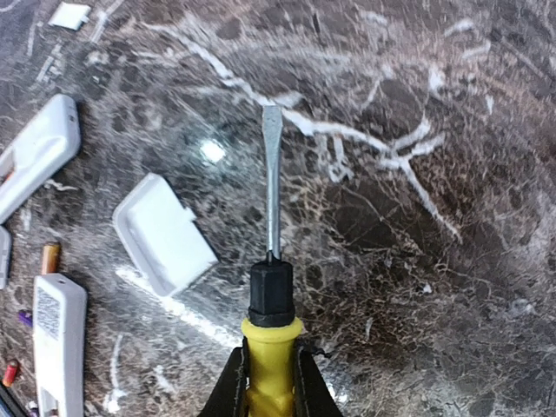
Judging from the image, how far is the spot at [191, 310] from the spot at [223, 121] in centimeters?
Approx. 9.7 centimetres.

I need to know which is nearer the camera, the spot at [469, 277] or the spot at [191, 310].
The spot at [469, 277].

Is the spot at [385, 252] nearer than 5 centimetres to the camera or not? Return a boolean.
False

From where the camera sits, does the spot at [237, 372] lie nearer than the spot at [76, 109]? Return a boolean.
True

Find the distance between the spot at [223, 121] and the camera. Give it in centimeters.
Approx. 14.4 centimetres.

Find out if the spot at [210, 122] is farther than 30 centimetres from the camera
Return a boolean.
False

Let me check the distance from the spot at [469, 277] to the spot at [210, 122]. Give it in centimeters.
Approx. 14.7 centimetres.

